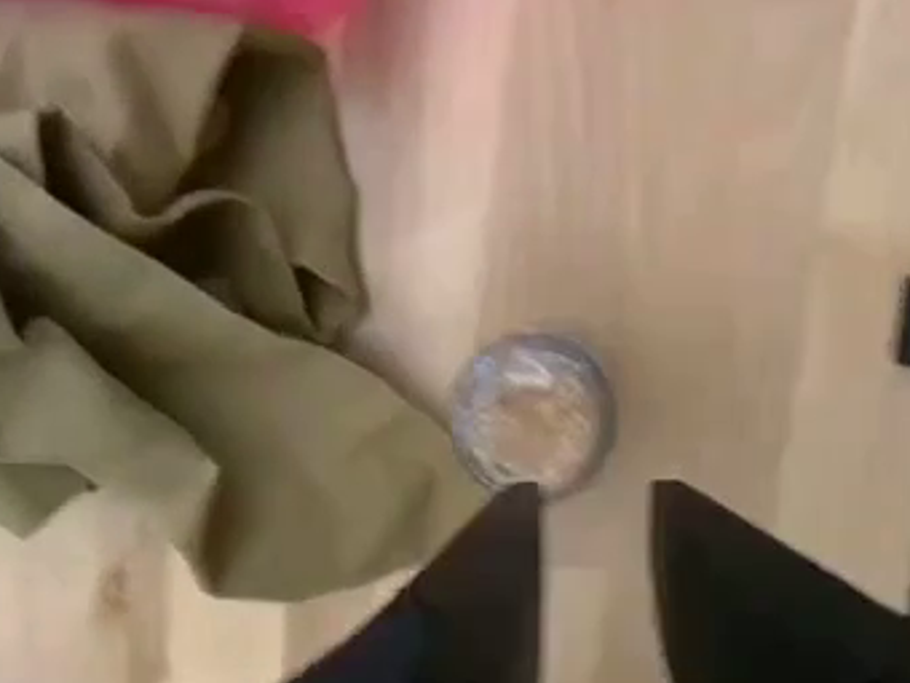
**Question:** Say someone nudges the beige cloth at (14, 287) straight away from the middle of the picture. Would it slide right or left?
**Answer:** Left

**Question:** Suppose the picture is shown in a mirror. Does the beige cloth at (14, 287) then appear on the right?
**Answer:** Yes

